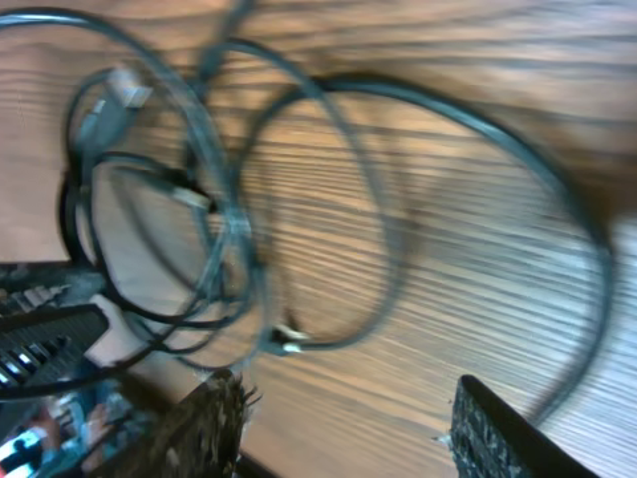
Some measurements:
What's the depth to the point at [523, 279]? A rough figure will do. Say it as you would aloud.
four inches
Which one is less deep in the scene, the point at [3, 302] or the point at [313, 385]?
the point at [3, 302]
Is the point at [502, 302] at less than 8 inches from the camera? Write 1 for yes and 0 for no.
1
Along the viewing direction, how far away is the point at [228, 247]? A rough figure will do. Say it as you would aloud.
eight inches
